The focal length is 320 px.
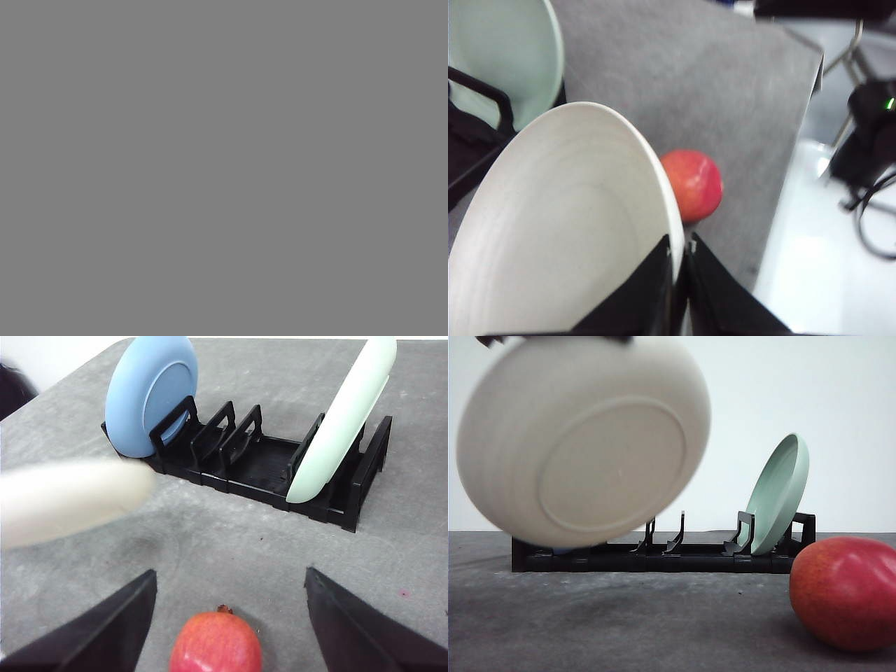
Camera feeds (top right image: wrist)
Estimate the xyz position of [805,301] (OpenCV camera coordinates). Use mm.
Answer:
(154, 166, 394)

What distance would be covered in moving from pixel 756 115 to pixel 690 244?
474mm

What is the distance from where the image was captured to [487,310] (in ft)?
0.681

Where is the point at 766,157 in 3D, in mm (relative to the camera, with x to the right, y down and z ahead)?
(129, -15, 481)

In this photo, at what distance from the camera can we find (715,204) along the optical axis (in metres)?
0.340

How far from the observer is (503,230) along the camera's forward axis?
0.754 feet

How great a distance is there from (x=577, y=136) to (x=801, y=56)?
2.279 feet

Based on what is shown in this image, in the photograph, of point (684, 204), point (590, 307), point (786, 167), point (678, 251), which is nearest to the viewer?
point (678, 251)

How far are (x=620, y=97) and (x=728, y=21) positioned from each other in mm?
434

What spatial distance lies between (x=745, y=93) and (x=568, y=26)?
372 millimetres

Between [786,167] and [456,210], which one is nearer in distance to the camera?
[456,210]

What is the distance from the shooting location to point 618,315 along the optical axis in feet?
0.241

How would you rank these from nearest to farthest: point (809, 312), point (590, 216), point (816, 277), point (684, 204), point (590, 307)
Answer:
point (590, 307)
point (590, 216)
point (684, 204)
point (809, 312)
point (816, 277)

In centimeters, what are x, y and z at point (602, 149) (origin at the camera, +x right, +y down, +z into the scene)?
(-4.8, -1.1, 19.4)

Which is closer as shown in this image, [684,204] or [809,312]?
[684,204]

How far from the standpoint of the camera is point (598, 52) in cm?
59.2

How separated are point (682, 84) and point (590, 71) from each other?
0.162 meters

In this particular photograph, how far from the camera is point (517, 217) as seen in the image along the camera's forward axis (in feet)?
0.754

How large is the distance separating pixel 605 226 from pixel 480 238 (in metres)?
0.105

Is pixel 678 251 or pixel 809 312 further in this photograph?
pixel 809 312

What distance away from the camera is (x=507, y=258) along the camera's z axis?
0.223 m

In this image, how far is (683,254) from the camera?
4.29 inches

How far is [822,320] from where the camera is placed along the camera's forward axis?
38.2 cm
